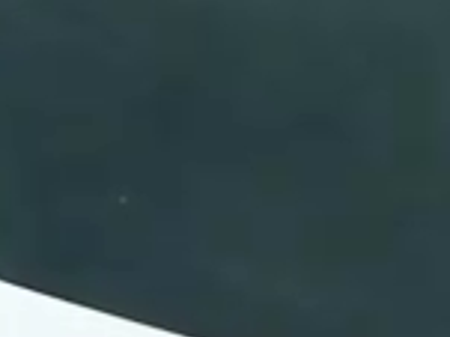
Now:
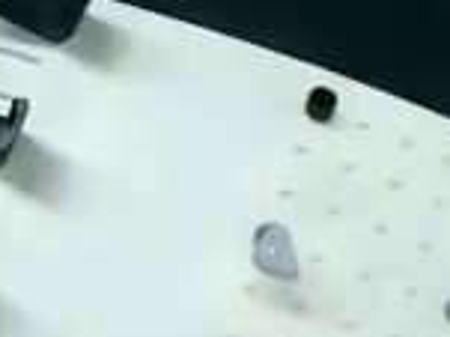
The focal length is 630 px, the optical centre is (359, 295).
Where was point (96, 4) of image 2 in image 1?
out of view
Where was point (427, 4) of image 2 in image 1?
[220, 87]
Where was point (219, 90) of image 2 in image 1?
out of view
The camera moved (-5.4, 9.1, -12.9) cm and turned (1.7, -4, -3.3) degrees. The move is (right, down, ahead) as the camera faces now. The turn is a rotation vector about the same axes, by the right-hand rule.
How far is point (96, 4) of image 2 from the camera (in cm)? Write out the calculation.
Same point in image 1: out of view, so can't triangulate
Depth ≈ 23.7 cm
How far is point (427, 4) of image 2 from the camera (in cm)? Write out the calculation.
Same point in image 1: (220, 87)
Lens distortion: too large to triangulate
Depth ≈ 27.9 cm
